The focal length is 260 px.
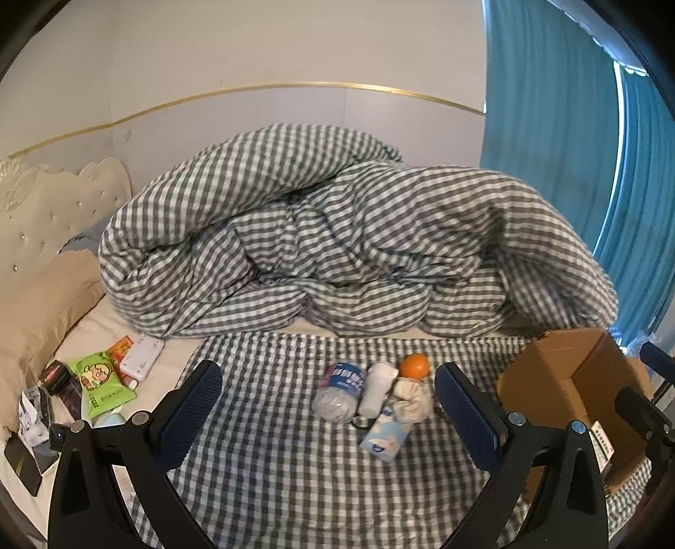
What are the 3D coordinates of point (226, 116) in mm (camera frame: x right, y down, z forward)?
(-487, -835, 988)

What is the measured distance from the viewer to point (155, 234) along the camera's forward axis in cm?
33.1

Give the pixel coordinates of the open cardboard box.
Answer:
(578,393)

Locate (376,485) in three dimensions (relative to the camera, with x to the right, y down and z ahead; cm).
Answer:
(6.5, 26.0, 27.0)

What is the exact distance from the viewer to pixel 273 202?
0.460 meters

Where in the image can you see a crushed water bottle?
(340, 391)

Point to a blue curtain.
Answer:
(570, 127)

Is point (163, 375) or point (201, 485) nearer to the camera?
point (201, 485)

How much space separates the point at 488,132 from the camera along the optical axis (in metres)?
1.019

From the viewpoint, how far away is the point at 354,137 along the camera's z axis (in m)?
0.461

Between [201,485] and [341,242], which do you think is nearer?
[201,485]

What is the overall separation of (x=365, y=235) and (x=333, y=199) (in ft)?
0.323

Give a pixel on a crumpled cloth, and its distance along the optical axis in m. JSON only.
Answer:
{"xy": [411, 399], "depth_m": 0.349}

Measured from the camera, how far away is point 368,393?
37.6cm

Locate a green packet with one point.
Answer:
[101,382]

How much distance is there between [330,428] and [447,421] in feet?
0.618

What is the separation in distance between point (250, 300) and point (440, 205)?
14.82 inches

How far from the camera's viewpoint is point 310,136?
1.359ft

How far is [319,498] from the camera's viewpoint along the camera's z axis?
0.256m

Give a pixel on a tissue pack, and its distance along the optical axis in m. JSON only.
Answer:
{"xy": [386, 437], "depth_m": 0.313}

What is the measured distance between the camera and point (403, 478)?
276 millimetres

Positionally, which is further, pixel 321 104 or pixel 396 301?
pixel 321 104

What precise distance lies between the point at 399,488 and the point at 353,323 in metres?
0.301
